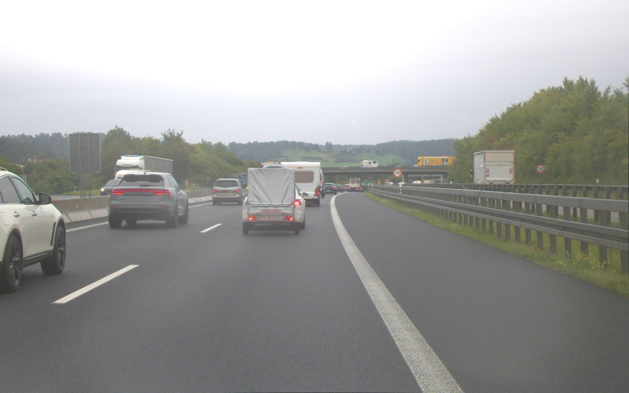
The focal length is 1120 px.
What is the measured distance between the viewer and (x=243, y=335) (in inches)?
429

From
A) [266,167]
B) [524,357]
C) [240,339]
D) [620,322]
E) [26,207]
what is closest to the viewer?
[524,357]

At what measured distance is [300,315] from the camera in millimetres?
12474

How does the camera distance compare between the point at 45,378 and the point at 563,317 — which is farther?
the point at 563,317

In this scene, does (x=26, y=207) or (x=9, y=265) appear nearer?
(x=9, y=265)

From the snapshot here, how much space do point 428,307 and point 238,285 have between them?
332 cm

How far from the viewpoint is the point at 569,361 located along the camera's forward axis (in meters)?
9.49

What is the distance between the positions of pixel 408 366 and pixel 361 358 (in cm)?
54

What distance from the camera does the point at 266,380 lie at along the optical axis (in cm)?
842

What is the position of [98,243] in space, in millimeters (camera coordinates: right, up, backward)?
(-4844, -1150, -25457)

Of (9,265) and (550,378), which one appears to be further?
(9,265)

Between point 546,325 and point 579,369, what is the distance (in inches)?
108

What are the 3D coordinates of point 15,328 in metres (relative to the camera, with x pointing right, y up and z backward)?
(-2.97, -1.35, -11.22)

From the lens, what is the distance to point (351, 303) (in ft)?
45.0

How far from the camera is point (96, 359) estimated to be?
9.45 meters

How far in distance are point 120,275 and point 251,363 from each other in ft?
27.5

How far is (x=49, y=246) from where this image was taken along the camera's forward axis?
16.2m

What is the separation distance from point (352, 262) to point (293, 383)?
1170 cm

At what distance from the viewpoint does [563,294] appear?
15.1 metres

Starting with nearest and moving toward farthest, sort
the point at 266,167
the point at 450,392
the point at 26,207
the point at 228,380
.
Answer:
the point at 450,392 < the point at 228,380 < the point at 26,207 < the point at 266,167

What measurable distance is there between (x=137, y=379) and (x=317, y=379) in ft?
4.47

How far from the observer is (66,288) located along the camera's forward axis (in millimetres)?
15483

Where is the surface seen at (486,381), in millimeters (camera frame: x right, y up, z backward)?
(1322, -1427, -8530)
